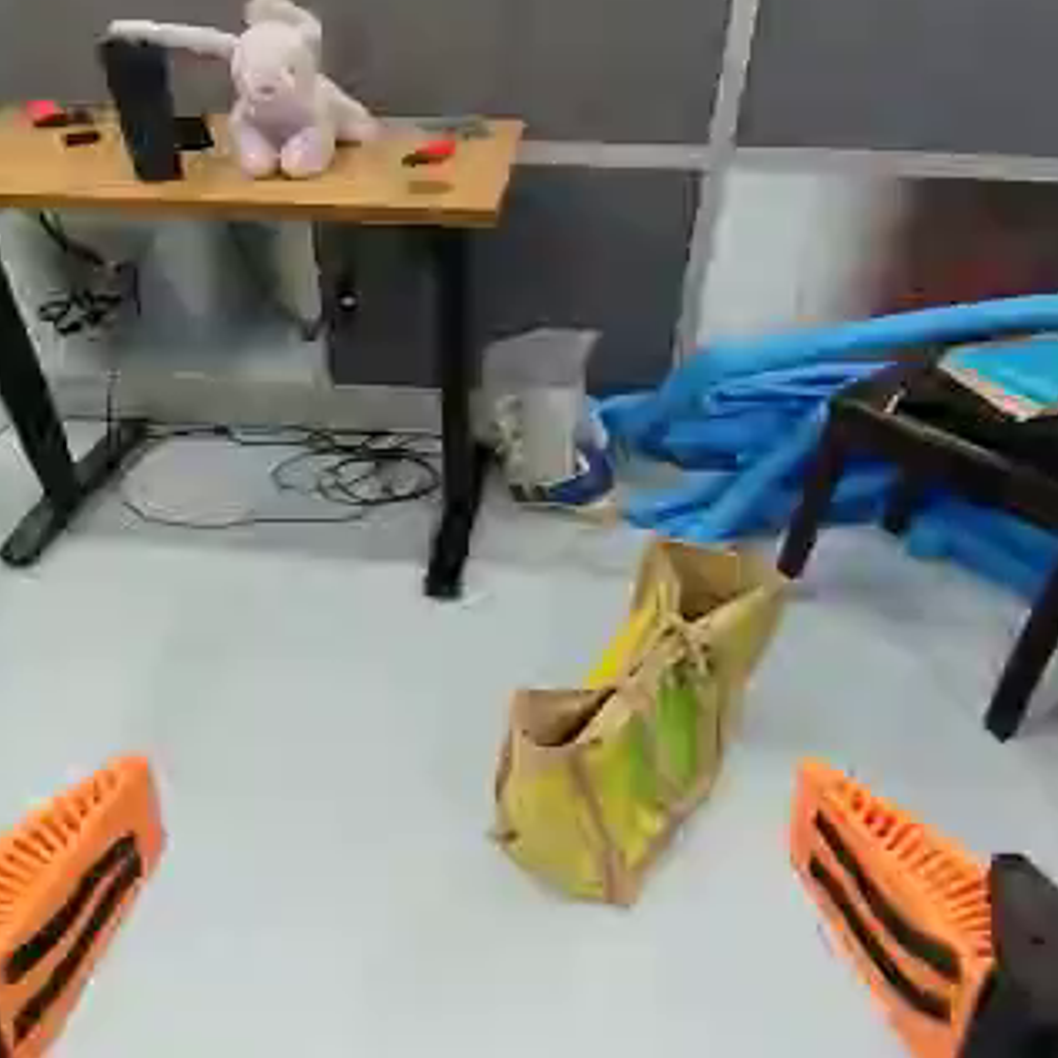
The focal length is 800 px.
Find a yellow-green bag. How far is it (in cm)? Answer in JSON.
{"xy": [614, 751], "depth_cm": 99.1}
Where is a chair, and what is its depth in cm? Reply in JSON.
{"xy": [979, 460], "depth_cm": 114.0}
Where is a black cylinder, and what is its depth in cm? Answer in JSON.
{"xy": [145, 118], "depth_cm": 111.8}
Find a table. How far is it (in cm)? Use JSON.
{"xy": [21, 179], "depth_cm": 117.4}
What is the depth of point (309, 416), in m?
1.998
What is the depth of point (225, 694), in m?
1.350
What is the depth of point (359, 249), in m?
1.751
